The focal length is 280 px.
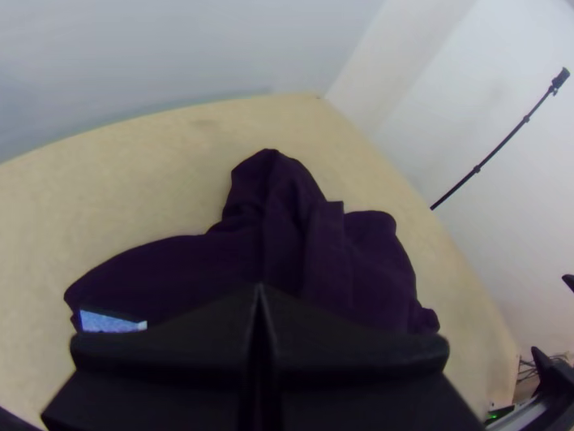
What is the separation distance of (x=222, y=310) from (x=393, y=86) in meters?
1.432

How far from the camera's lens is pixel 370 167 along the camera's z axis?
46.3 centimetres

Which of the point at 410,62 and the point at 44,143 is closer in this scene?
the point at 44,143

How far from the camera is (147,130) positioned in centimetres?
29.1

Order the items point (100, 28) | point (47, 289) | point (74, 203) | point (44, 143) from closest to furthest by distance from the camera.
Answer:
point (47, 289) < point (74, 203) < point (100, 28) < point (44, 143)

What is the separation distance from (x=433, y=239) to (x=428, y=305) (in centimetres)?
13.8

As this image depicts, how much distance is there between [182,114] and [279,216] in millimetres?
207

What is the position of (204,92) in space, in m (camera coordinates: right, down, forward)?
(-0.153, -0.237, 0.485)

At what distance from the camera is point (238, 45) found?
44.3 cm

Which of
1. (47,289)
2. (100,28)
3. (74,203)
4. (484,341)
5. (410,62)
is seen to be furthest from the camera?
(410,62)

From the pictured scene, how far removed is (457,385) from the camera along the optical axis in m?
0.282

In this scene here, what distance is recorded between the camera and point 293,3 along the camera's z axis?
434 mm

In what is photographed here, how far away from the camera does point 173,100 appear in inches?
17.47

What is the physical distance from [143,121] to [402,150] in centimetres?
165.3

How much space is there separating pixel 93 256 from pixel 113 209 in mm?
50

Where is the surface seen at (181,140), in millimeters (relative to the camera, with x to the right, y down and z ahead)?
(-123, -89, 304)

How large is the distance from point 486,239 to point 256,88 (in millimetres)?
1642

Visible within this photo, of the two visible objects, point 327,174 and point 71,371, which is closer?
point 71,371

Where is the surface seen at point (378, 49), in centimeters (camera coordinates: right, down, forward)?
(32.9, -57.0, 80.9)

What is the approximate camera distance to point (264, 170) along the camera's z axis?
0.886 ft

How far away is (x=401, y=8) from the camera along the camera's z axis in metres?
0.674

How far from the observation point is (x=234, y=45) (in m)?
0.435

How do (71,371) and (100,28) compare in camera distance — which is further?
(100,28)
